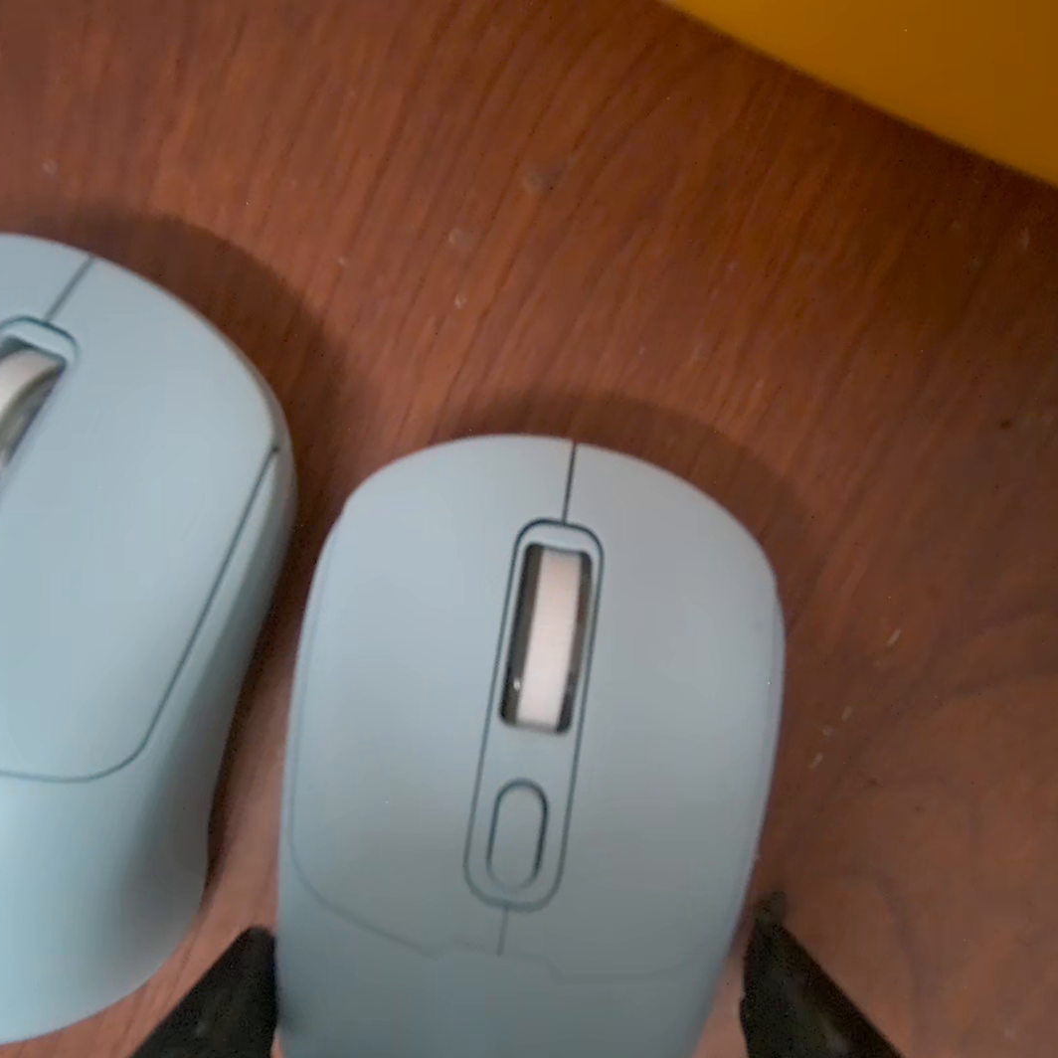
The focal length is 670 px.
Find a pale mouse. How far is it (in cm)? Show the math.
Location: (539, 693)
Opposite edges: (284, 801), (757, 840)
Size in pixels = sqrt((757 - 284)**2 + (840 - 801)**2) = 475 px
Real size ~ 5.5 cm
Distance = focal length * real size / size in pixels = 670 * 5.5 / 475 = 7.8 cm
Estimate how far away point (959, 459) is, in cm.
9.3
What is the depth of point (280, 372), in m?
0.096
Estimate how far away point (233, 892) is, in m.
0.108
